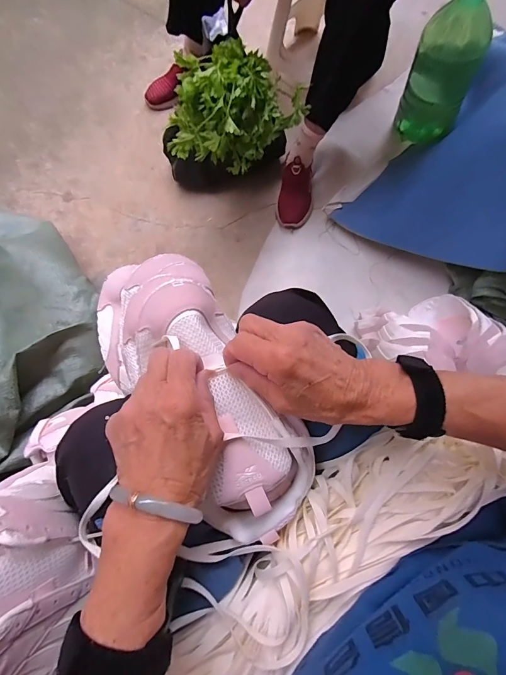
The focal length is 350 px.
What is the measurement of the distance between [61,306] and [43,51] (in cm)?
104.6

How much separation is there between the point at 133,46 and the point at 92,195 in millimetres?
613

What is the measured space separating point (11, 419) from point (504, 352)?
0.852 m

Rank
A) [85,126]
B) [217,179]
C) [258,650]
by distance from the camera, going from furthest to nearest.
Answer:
[85,126] → [217,179] → [258,650]

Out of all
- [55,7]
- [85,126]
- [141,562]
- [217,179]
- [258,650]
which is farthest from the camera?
[55,7]

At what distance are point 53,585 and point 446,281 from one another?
3.071 feet

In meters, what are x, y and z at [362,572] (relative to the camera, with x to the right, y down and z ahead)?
(0.095, 0.203, 0.304)

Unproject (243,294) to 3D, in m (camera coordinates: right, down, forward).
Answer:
(-0.022, -0.103, 0.855)

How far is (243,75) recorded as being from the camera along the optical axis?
63.6 cm

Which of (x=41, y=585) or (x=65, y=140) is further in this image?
(x=65, y=140)

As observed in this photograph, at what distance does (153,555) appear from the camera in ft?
0.717

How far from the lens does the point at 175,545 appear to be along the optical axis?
22.7cm

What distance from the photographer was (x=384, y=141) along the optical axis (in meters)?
1.024

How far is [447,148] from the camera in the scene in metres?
0.964

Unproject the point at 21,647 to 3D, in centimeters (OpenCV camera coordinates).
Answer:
(-19.1, 25.6, 29.0)

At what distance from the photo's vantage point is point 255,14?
1.148 meters

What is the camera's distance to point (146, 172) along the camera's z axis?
38.70 inches

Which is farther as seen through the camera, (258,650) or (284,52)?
(284,52)

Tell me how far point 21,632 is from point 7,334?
565mm

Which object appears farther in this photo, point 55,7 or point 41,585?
point 55,7

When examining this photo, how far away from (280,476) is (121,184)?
947 mm

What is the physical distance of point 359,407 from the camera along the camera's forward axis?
10.29 inches

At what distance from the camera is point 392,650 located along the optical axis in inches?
9.42
